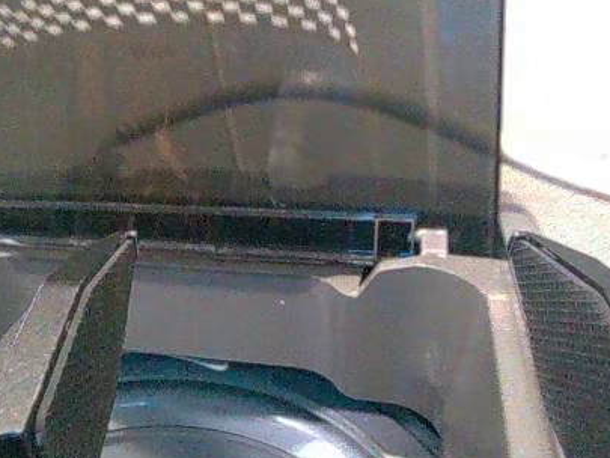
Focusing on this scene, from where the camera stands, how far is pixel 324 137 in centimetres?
35.6

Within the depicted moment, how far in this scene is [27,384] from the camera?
72mm

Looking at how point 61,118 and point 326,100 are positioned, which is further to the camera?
point 61,118

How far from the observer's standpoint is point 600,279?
92 millimetres

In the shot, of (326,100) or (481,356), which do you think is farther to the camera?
(326,100)

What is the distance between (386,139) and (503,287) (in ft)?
0.34

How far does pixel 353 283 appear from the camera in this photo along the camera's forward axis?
343 mm

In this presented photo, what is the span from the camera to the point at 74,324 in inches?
3.17

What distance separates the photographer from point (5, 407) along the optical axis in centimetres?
6.9

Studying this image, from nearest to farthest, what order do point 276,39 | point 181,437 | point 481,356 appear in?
point 481,356, point 276,39, point 181,437

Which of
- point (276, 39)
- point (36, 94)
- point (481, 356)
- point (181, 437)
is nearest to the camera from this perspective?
point (481, 356)

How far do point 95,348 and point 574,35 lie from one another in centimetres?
47.1

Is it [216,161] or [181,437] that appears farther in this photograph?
[181,437]

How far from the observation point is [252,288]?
1.186 ft

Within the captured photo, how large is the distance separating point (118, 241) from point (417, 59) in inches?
10.18

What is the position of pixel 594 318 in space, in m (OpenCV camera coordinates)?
(0.040, 0.012, 0.089)

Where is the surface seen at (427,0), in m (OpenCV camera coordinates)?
(0.063, -0.119, 0.313)

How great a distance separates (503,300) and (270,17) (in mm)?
195

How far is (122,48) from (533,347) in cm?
32.7

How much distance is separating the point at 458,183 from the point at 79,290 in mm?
282

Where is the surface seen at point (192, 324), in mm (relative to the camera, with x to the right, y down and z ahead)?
(-71, 59, 382)

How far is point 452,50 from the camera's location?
318 millimetres

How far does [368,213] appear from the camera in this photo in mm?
355
